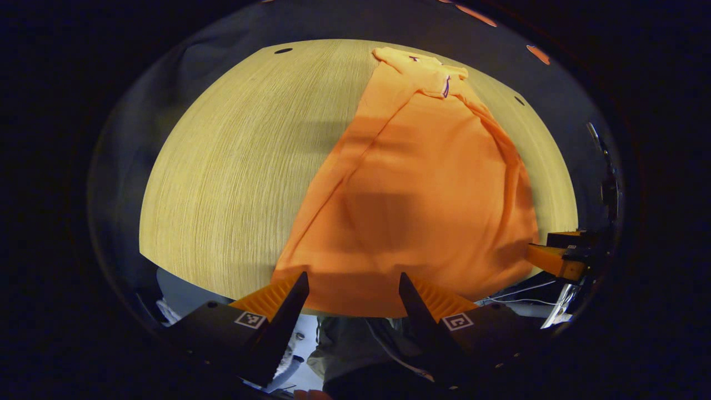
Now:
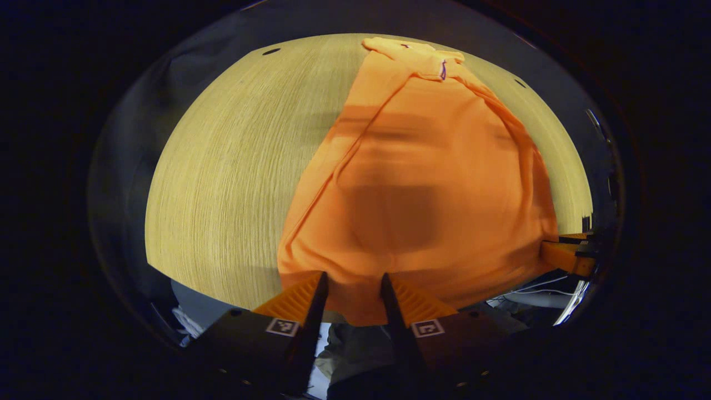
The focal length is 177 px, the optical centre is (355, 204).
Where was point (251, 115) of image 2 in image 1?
[263, 115]
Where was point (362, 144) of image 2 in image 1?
[369, 154]
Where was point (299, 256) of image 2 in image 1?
[304, 254]
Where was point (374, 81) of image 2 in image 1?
[382, 94]
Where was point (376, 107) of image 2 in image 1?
[384, 120]
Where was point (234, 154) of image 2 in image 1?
[244, 151]
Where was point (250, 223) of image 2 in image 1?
[258, 220]
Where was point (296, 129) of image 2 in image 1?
[307, 134]
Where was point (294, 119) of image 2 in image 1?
[306, 124]
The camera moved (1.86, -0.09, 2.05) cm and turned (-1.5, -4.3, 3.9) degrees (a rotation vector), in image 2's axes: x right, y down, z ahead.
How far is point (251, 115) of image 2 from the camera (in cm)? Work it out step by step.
Match in image 1: (263, 115)
Lens distortion: too large to triangulate
Depth by eye ~ 20.2 cm
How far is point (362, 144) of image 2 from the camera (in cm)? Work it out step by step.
Match in image 1: (369, 154)
Lens distortion: too large to triangulate
Depth by eye ~ 17.7 cm
